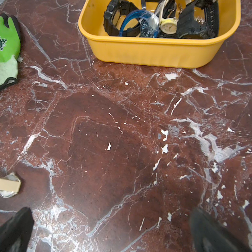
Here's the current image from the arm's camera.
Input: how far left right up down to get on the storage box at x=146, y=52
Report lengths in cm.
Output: 5.6 to the right, 6.8 up
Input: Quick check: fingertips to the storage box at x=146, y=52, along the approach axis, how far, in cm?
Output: 21.6
